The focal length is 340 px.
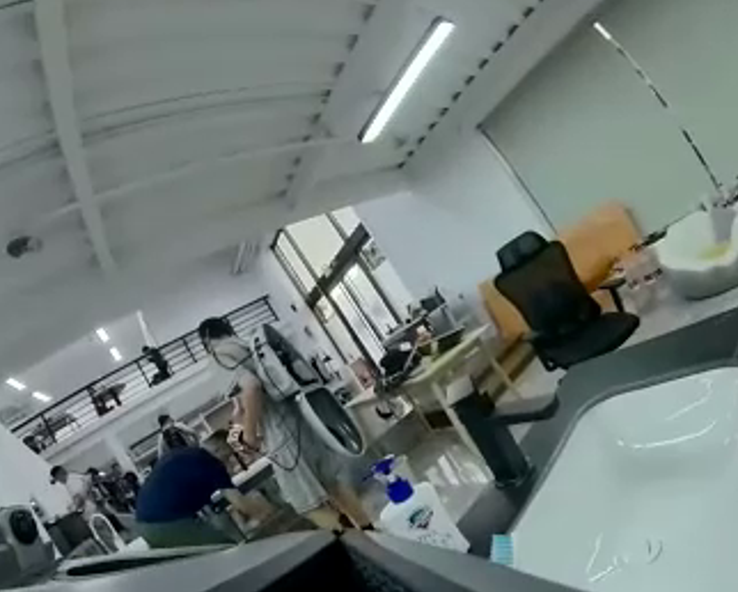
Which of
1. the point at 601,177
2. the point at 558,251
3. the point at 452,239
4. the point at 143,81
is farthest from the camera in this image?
the point at 452,239

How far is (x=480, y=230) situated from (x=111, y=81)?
13.710 feet

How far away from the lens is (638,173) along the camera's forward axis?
3133 mm

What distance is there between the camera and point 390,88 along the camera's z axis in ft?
8.63

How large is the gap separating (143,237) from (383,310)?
3.44 m

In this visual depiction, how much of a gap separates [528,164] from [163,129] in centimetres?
375.6

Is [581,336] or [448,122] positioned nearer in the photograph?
[581,336]

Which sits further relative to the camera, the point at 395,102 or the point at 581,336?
the point at 395,102

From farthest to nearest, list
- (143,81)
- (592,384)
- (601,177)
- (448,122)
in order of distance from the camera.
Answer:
1. (448,122)
2. (601,177)
3. (143,81)
4. (592,384)

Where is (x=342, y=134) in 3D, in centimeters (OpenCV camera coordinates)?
(-23.3, -153.6, 323.6)

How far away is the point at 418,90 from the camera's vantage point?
3487 millimetres

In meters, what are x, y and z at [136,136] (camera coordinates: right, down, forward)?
(-1.457, -1.090, 1.940)

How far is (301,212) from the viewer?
3872mm

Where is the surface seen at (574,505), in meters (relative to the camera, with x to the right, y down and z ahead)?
(0.319, 0.301, 0.421)

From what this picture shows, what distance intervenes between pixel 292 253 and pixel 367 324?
1658 millimetres

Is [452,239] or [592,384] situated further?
[452,239]

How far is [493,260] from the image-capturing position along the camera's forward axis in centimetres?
457.9

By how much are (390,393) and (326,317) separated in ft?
10.58

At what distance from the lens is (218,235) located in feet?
10.71

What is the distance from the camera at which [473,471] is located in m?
2.20

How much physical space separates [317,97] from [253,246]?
3.03 m

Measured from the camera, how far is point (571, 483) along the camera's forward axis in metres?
0.45

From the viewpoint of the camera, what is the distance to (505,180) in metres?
4.12
